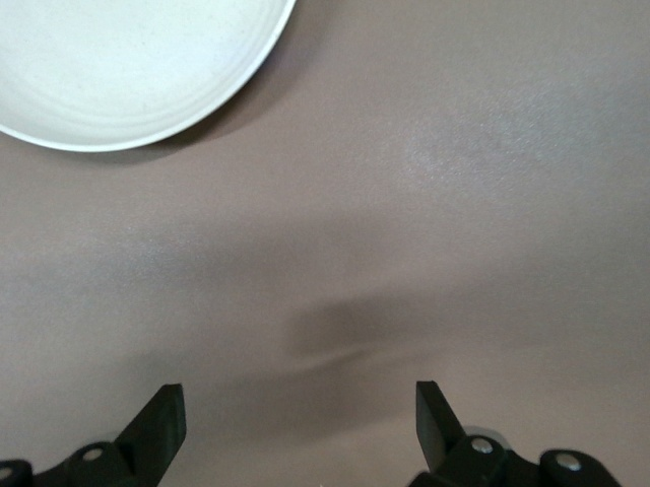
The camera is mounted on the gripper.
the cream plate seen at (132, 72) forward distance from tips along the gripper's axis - 4.3 centimeters
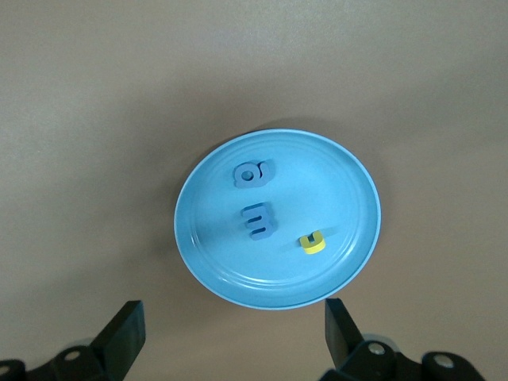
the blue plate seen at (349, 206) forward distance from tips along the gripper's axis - 14.8 centimeters
